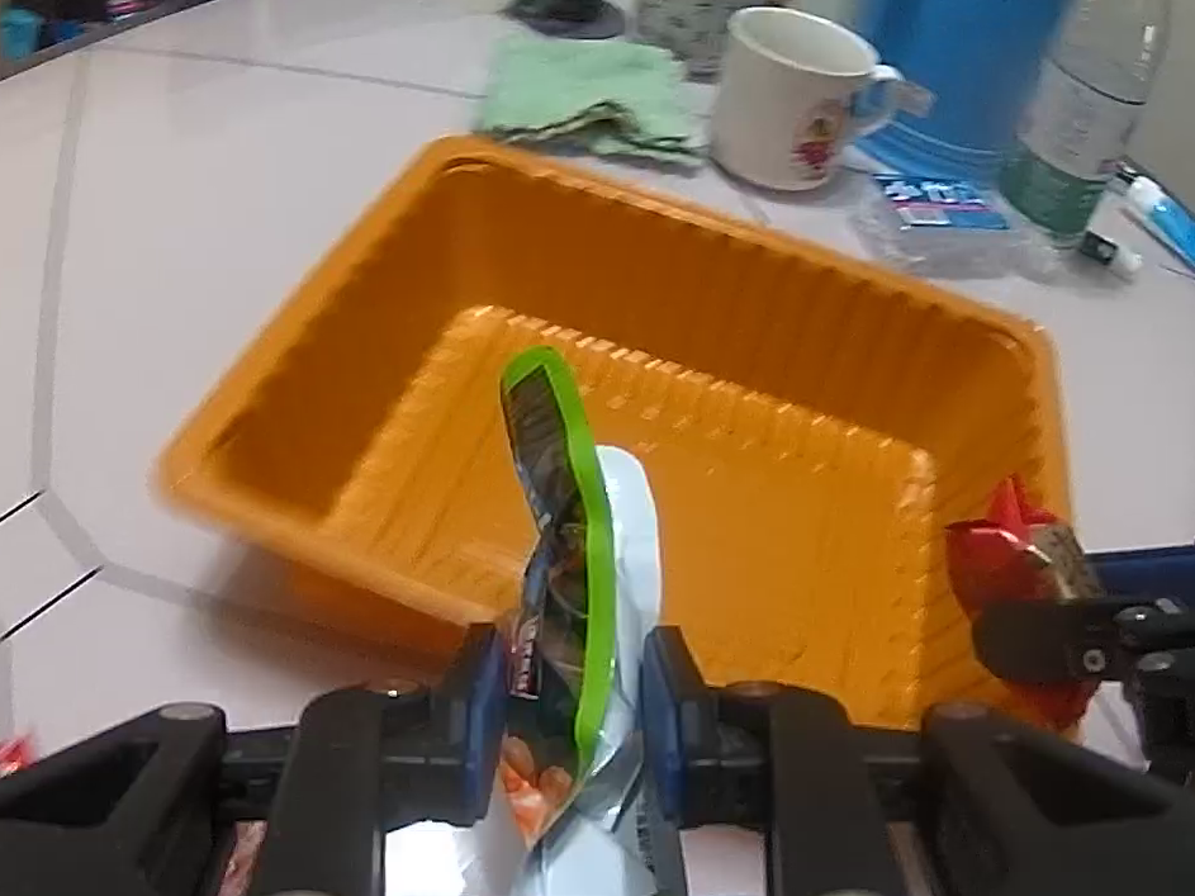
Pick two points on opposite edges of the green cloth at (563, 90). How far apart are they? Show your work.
Actual size ~ 11.4 cm
Edge pixels: (491, 82), (686, 106)
Size in the image = sqrt((686 - 491)**2 + (106 - 82)**2) = 196 px
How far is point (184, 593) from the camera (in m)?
0.298
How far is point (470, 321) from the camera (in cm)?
40.6
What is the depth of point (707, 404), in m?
0.393
